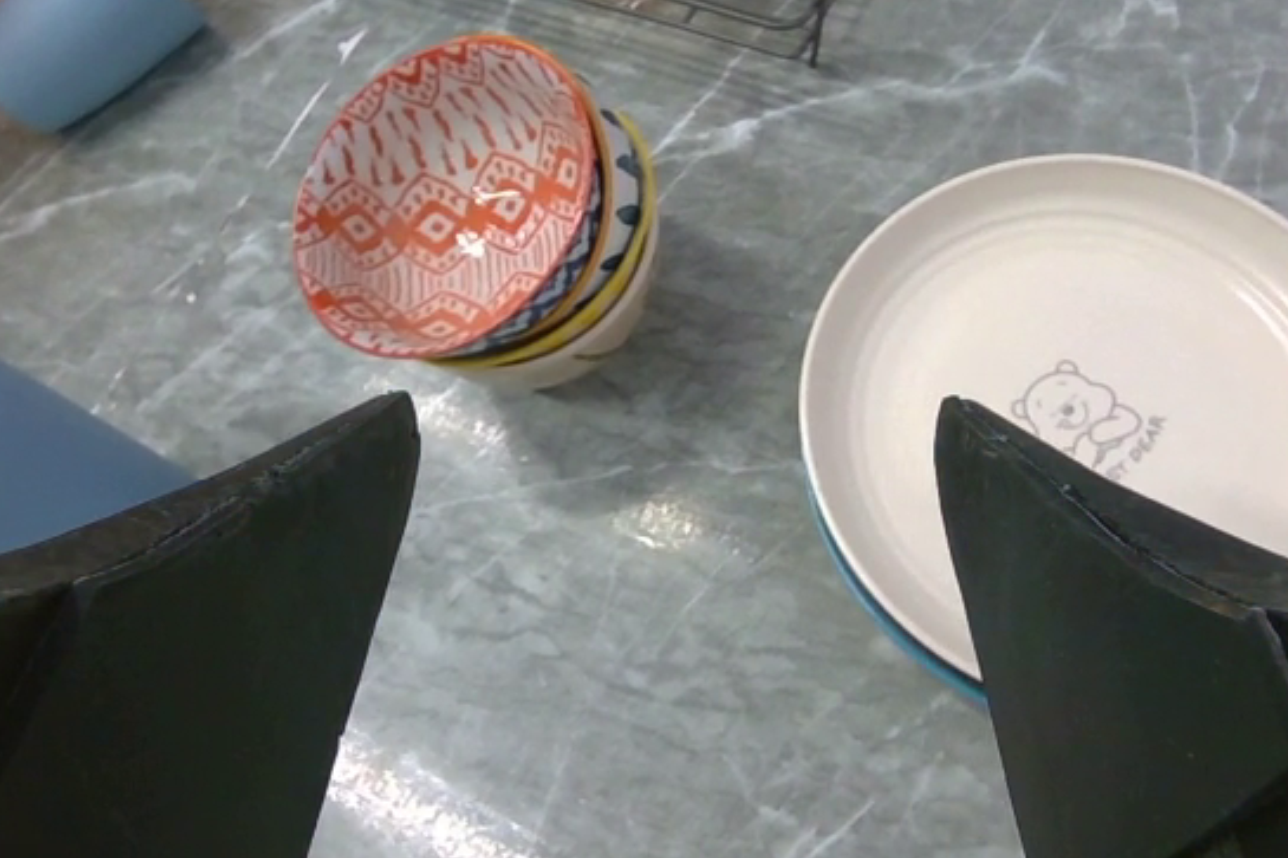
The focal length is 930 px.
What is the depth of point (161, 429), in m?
0.429
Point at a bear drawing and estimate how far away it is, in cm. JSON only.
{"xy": [1071, 410], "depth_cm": 33.5}
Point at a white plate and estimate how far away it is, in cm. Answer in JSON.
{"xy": [1128, 308], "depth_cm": 34.6}
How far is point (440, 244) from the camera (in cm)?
36.3
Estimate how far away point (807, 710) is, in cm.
33.2
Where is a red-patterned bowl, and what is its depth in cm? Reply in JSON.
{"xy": [452, 178], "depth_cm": 36.6}
